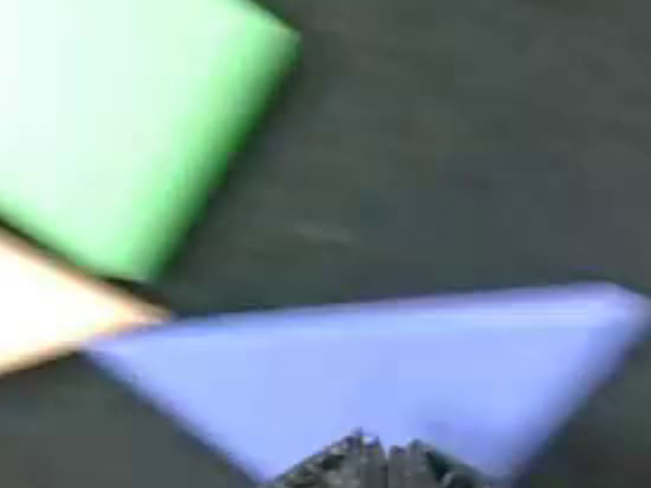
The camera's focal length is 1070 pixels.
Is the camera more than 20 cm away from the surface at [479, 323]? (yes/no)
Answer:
no
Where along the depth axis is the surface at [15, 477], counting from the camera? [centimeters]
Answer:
14 cm
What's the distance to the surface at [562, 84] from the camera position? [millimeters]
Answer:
130 mm
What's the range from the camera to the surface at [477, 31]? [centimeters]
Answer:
13 cm
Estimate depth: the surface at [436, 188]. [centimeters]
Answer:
13 cm
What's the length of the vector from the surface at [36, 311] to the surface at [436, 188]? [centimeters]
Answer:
5 cm
